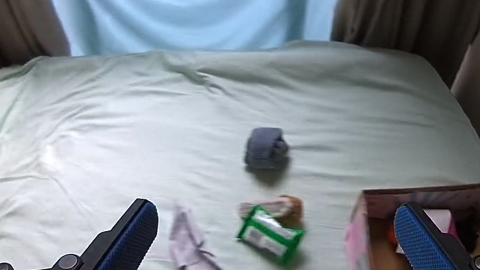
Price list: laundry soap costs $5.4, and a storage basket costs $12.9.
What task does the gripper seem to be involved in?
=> Probably tidying items into a box
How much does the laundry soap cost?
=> $5.4
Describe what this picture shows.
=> A gripper's two blue-padded fingers reach over a pale sheet scattered with a few small items, including a green packet and a dark bundle, with an open box at the right.
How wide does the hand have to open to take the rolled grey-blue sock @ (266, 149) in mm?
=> Roughly 92 millimeters.
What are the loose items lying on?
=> A bed with a pale sheet
